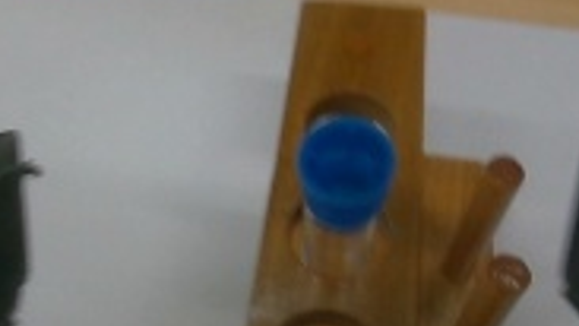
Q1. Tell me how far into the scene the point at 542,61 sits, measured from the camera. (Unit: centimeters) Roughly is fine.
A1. The point at 542,61 sits about 30 cm away.

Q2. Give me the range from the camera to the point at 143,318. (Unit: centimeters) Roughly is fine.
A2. Depth: 23 cm.

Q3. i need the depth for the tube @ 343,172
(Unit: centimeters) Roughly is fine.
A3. Roughly 12 cm from the viewpoint.

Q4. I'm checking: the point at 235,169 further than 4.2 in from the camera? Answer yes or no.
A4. yes

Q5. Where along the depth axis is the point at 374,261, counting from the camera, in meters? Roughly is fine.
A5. 0.15 m from the camera.

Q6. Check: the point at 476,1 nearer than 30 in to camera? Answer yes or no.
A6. yes

